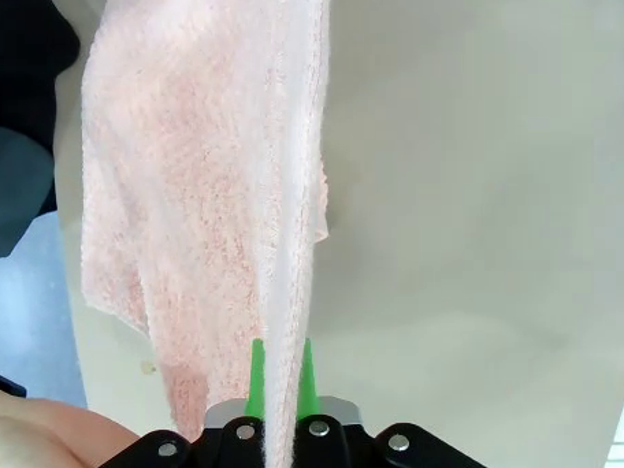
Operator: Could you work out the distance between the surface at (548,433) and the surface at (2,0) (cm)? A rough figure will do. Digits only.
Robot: 67
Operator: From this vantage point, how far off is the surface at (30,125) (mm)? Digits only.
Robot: 449
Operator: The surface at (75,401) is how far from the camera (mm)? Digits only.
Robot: 1765
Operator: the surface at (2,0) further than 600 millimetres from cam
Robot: no
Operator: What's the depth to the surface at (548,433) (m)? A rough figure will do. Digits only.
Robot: 0.42
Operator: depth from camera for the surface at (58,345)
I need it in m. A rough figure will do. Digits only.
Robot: 1.72
